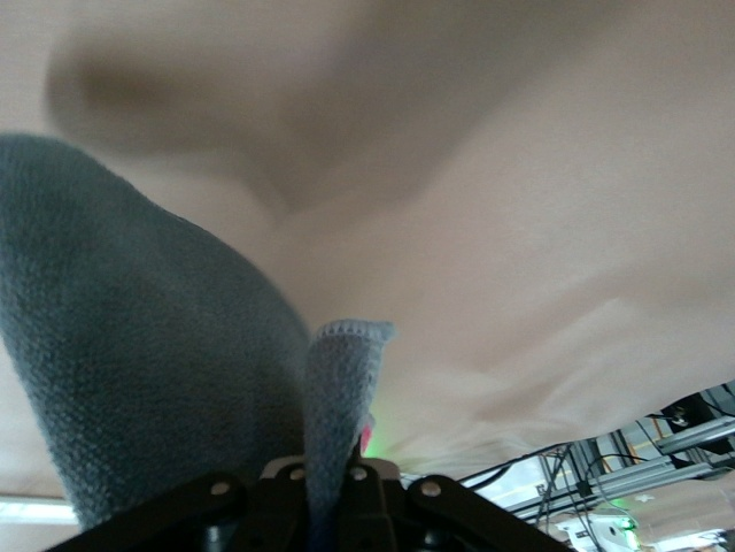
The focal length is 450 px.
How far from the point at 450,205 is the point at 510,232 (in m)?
0.059

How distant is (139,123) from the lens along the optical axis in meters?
0.241

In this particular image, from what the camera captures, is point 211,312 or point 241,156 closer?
point 211,312

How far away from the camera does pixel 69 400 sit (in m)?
0.142

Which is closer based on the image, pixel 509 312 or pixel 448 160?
pixel 448 160

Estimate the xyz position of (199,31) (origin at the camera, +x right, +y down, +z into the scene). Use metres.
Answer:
(-0.081, -0.117, 0.209)

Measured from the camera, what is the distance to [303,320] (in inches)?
15.51

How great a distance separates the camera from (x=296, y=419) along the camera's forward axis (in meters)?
0.173

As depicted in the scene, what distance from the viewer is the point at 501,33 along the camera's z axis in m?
0.224

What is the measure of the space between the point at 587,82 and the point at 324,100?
0.148 meters

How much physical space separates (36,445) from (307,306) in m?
0.425

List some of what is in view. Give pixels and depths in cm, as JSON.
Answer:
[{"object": "cloth", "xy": [139, 380], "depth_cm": 15.5}]

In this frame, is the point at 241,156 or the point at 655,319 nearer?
the point at 241,156

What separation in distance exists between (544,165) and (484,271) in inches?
4.14

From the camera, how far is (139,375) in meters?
0.156

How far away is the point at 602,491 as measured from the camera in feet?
4.347

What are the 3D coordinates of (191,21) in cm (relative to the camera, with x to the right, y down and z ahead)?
(-8.4, -12.0, 20.5)

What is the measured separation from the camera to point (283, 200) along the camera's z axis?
0.955 ft
